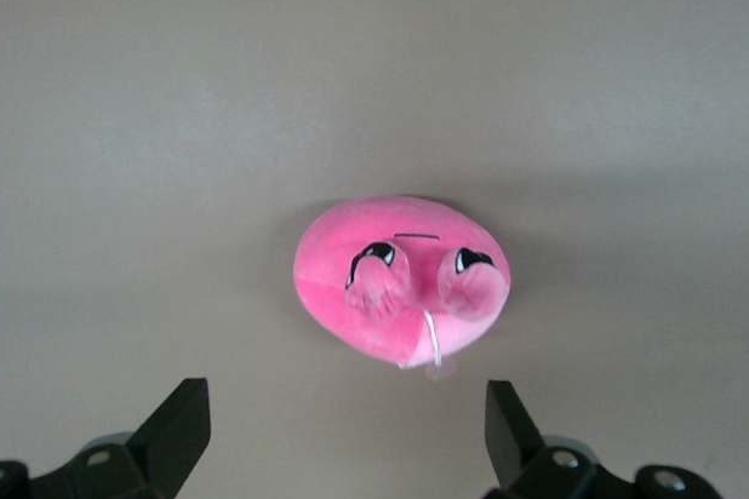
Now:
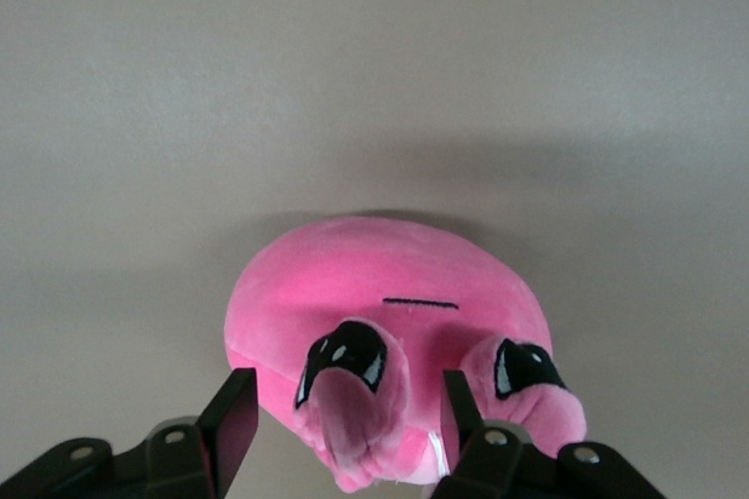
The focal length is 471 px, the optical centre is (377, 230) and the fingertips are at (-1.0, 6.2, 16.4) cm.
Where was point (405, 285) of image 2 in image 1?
[407, 226]
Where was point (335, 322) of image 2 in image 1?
[366, 245]
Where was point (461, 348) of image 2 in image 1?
[440, 258]
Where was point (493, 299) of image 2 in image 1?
[462, 235]
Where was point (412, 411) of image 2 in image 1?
[413, 296]
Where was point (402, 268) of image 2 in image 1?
[406, 217]
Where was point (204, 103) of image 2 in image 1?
[271, 128]
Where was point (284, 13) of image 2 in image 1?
[323, 67]
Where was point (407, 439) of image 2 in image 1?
[411, 316]
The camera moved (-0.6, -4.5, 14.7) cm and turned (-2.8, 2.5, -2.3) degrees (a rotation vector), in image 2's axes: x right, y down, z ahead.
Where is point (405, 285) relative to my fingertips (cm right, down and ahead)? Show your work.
Same point in image 1: (407, 226)
Lens distortion: small
With the camera's turn undone = (407, 226) rotated by (2.8, -2.5, 2.3) degrees = (387, 204)
Disparity in y = 204 − 285 = -81 px
Pixels from centre = 204 − 230 = -26 px
Depth = (focal length × move down − pixels from centre × move ahead) / disparity = (471 × (-4.5) − (-26) × 14.7) / (-81) = (-2119.5 − (-382.2)) / (-81) = -1737.3 / (-81) = 21.4 cm
Right of the camera = (x − centre x) × depth / focal length = (405 − 377) × 21.4 / 471 = 1.3 cm
Down from the camera = (y − centre y) × depth / focal length = (285 − 230) × 21.4 / 471 = 2.5 cm
Offset = (right, down, depth) − fingertips = (1.3, 2.5, 21.4) − (-1.0, 6.2, 16.4) = (2.3, -3.7, 5.0) cm
Is that point where the fingertips would close? no
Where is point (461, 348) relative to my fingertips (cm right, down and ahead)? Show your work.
Same point in image 1: (440, 258)
Lens distortion: small
With the camera's turn undone = (440, 258) rotated by (2.8, -2.5, 2.3) degrees = (418, 237)
Disparity in y = 237 − 348 = -111 px
Pixels from centre = 237 − 230 = 7 px
Depth = (focal length × move down − pixels from centre × move ahead) / disparity = (471 × (-4.5) − 7 × 14.7) / (-111) = (-2119.5 − 102.9) / (-111) = -2222.4 / (-111) = 20.0 cm
Right of the camera = (x − centre x) × depth / focal length = (461 − 377) × 20.0 / 471 = 3.6 cm
Down from the camera = (y − centre y) × depth / focal length = (348 − 230) × 20.0 / 471 = 5.0 cm
Offset = (right, down, depth) − fingertips = (3.6, 5.0, 20.0) − (-1.0, 6.2, 16.4) = (4.6, -1.2, 3.6) cm
Is that point where the fingertips would close? no
